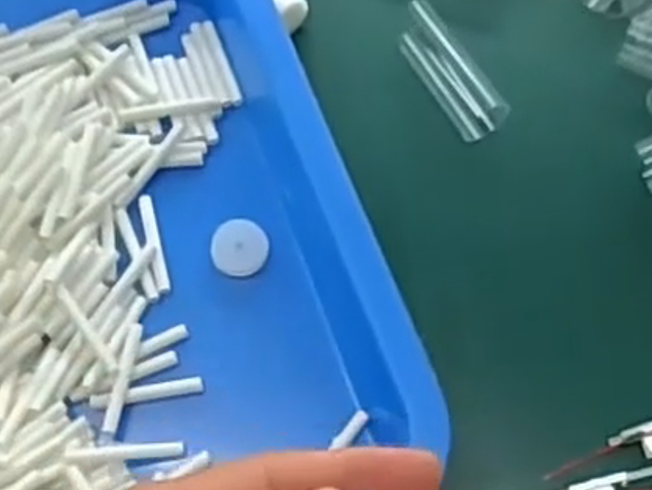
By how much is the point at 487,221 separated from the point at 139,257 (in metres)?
0.138

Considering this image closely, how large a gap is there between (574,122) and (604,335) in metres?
0.089

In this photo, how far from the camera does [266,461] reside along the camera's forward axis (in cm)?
27.6

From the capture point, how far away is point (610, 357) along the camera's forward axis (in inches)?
14.89

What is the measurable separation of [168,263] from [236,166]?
0.048m

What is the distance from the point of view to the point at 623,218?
39.8cm

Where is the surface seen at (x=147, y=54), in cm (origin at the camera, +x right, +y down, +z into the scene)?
(-7.3, -7.8, 42.4)

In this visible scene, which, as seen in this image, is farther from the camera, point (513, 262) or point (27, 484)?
point (513, 262)

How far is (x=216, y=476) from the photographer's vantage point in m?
0.274

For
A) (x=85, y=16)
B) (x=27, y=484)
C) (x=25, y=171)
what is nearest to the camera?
(x=27, y=484)

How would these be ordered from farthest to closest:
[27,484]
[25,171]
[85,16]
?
[85,16] → [25,171] → [27,484]

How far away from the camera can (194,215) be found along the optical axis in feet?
1.311

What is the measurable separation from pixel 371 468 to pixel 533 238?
0.162 meters

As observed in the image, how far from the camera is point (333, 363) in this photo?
0.376 meters

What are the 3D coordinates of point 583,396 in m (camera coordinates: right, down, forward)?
(0.094, 0.055, 0.373)

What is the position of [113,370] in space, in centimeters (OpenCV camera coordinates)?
(-7.6, 4.5, 36.8)

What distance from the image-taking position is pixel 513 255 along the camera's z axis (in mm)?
406

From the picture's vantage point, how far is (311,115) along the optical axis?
1.256ft

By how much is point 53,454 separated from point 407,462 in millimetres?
139

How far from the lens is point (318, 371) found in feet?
1.234

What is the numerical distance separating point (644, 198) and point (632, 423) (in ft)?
0.291
